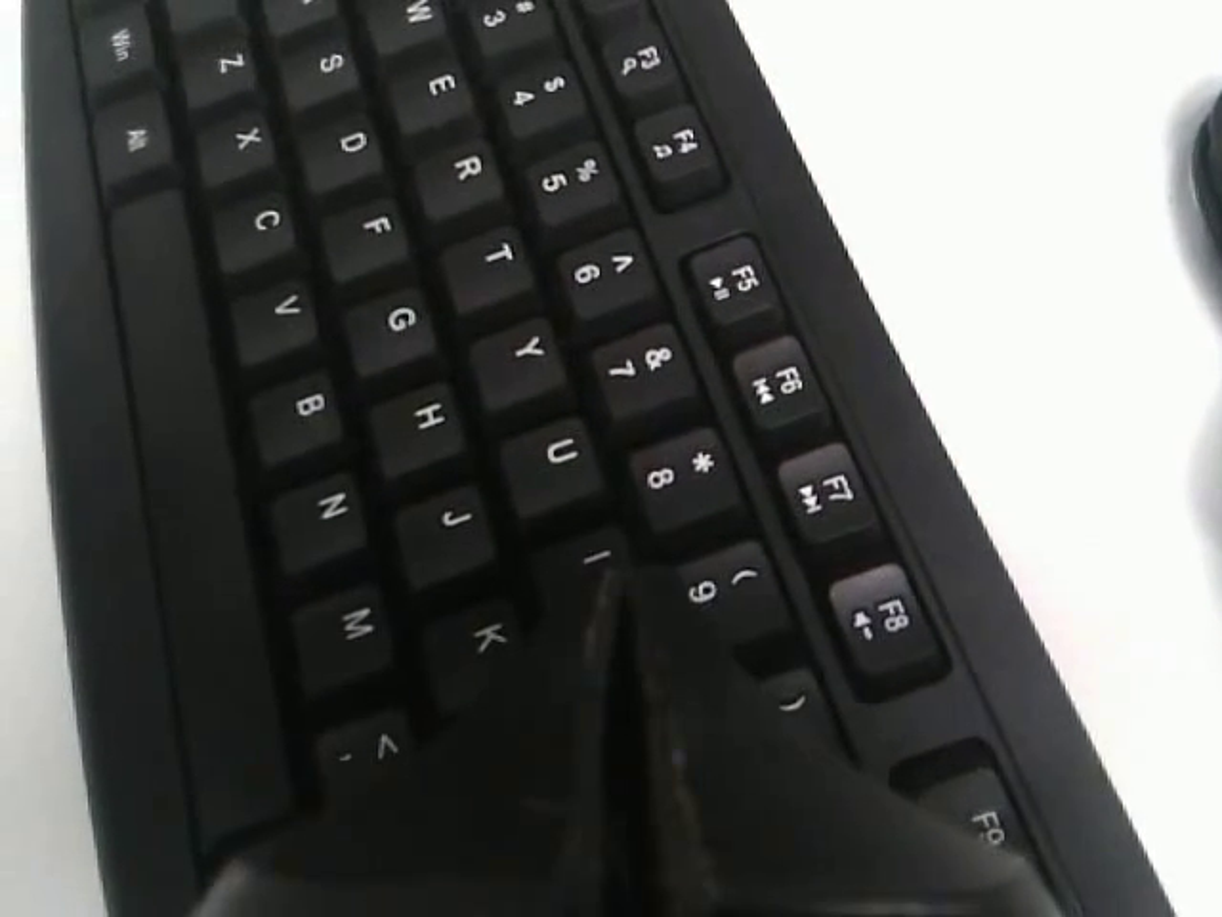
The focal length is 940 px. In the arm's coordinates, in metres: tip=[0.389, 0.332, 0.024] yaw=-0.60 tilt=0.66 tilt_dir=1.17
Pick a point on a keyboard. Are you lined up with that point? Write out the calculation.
Keyboard: pixel (384, 344)
Spot straight below the gripper: (634, 688)
Offset right in the image ≈ -0.043 m
Offset up in the image ≈ 0.056 m
Image right, in the arm's axes = (cos(yaw), sin(yaw)) = (cos(-0.60), sin(-0.60)) = (0.825, -0.565)
Image up, in the arm's axes = (-sin(yaw), cos(yaw)) = (0.565, 0.825)
Move = offset right * image right + offset up * image up = -0.043 * (0.825, -0.565) + 0.056 * (0.565, 0.825) = (-0.004, 0.070) m
New position = tip + move = (0.389, 0.332) + (-0.004, 0.070) = (0.385, 0.402) m
Length of the move = sqrt((-0.004)^2 + 0.070^2) = 0.070 m
Lined up (within 0.02 m)? 0.070 >= 0.02, so no
